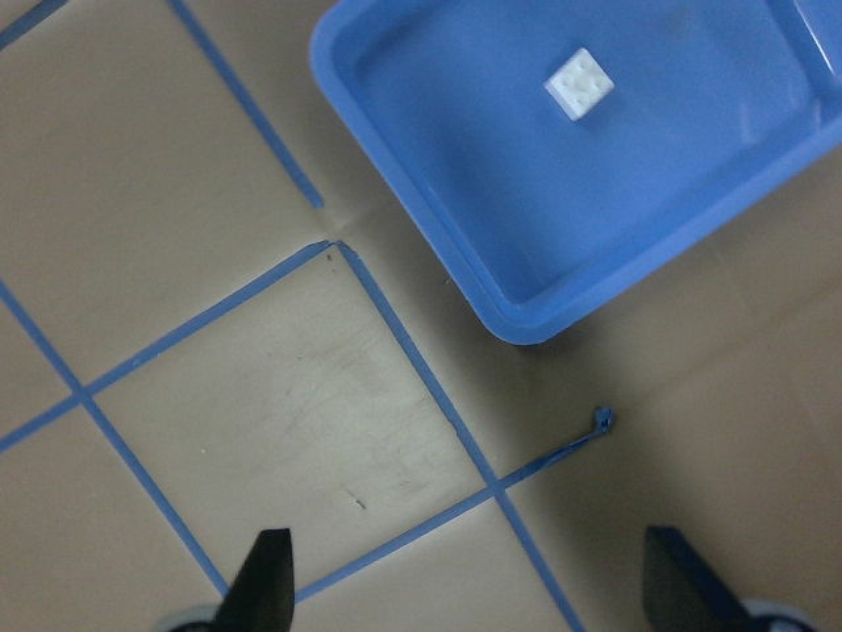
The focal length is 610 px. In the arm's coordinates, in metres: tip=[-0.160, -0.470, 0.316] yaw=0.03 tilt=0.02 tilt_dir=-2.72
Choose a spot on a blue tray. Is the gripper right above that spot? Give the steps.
Blue tray: at (547, 211)
Spot straight below the gripper: (449, 342)
Offset right in the picture ≈ 0.075 m
Offset up in the picture ≈ 0.101 m
Picture right, in the arm's axes = (cos(yaw), sin(yaw)) = (cos(0.03), sin(0.03)) = (1.000, 0.030)
Picture up, in the arm's axes = (-sin(yaw), cos(yaw)) = (-0.030, 1.000)
Move = offset right × picture right + offset up × picture up = 0.075 × (1.000, 0.030) + 0.101 × (-0.030, 1.000) = (0.072, 0.103) m
Goal = tip + move = (-0.160, -0.470) + (0.072, 0.103) = (-0.088, -0.367) m
Distance to move = √(0.072² + 0.103²) = 0.126 m
Lined up (within 0.02 m)? 0.126 ≥ 0.02, so no
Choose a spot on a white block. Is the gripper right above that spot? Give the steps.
White block: at (580, 84)
Spot straight below the gripper: (449, 342)
Offset right in the picture ≈ 0.096 m
Offset up in the picture ≈ 0.188 m
Picture right, in the arm's axes = (cos(yaw), sin(yaw)) = (cos(0.03), sin(0.03)) = (1.000, 0.030)
Picture up, in the arm's axes = (-sin(yaw), cos(yaw)) = (-0.030, 1.000)
Move = offset right × picture right + offset up × picture up = 0.096 × (1.000, 0.030) + 0.188 × (-0.030, 1.000) = (0.090, 0.191) m
Goal = tip + move = (-0.160, -0.470) + (0.090, 0.191) = (-0.070, -0.279) m
Distance to move = √(0.090² + 0.191²) = 0.211 m
Lined up (within 0.02 m)? 0.211 ≥ 0.02, so no
